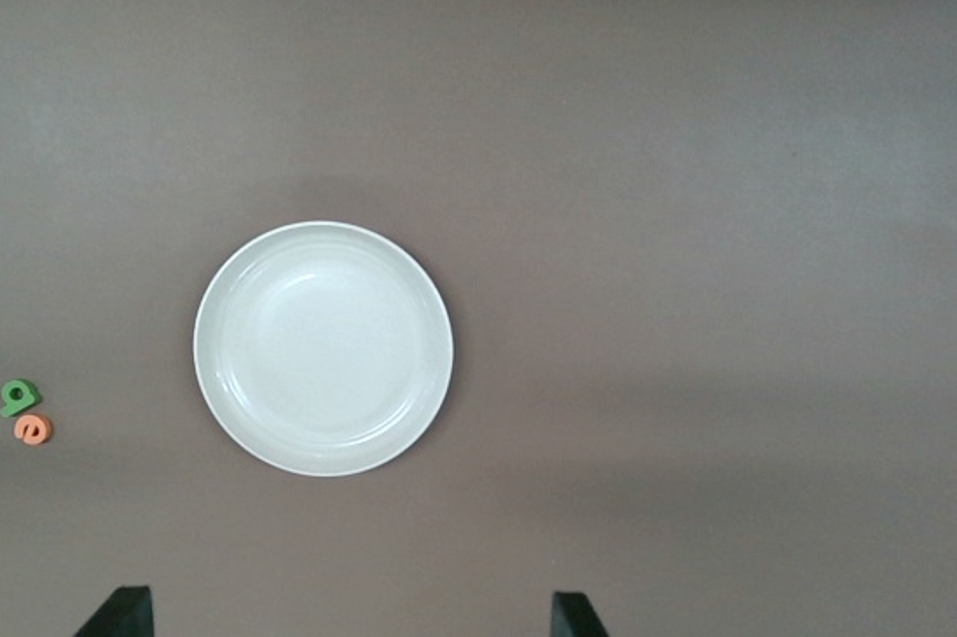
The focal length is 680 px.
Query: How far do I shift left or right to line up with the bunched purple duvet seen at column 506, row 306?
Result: I can't answer that: there isn't a bunched purple duvet in the photo.
